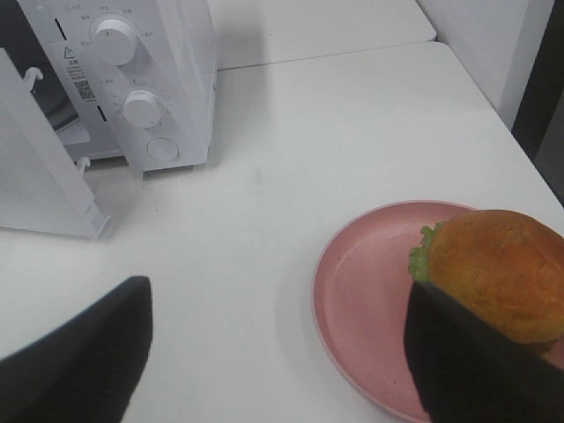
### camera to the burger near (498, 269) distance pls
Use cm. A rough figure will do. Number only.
27

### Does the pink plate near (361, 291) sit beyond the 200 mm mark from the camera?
Yes

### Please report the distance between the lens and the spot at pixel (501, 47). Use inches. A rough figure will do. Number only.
20

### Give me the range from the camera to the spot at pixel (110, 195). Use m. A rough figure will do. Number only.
0.53

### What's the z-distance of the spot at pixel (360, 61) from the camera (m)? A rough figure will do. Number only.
0.65

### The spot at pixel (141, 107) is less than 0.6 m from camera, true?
Yes

